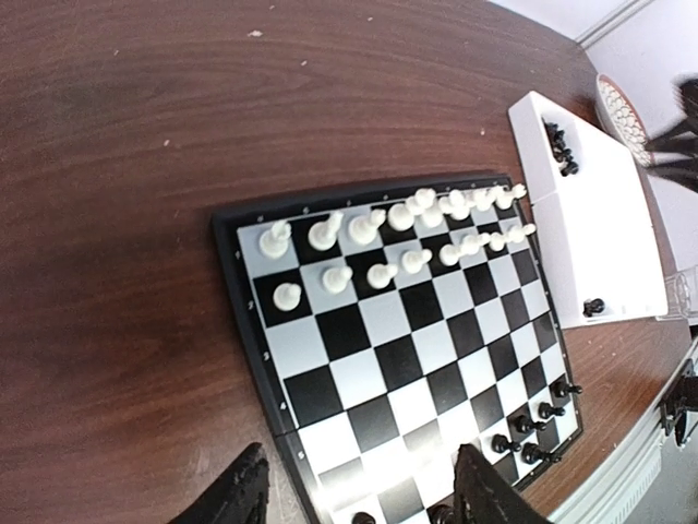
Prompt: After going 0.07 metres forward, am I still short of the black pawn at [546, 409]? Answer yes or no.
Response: Yes

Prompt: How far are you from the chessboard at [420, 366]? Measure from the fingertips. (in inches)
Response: 6.4

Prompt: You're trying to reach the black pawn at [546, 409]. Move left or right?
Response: right

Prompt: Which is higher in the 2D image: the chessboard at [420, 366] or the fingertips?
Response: The chessboard at [420, 366]

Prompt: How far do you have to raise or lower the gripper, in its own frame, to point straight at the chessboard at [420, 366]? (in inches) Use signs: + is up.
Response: -3.0

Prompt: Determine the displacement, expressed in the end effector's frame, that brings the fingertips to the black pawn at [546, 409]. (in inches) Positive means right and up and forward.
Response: 6.5, -5.5, 5.8

